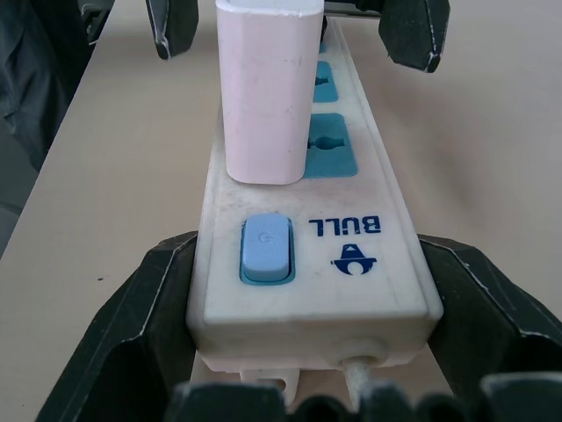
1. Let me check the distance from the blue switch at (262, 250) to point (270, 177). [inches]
Roughly 1.0 in.
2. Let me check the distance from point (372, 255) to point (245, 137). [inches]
Roughly 1.7 in.
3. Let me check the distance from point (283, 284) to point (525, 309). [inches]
Roughly 1.8 in.
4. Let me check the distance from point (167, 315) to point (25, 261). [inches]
Roughly 3.2 in.
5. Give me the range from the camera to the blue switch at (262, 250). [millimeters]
Roughly 81 mm.
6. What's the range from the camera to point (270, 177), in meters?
Roughly 0.097 m.
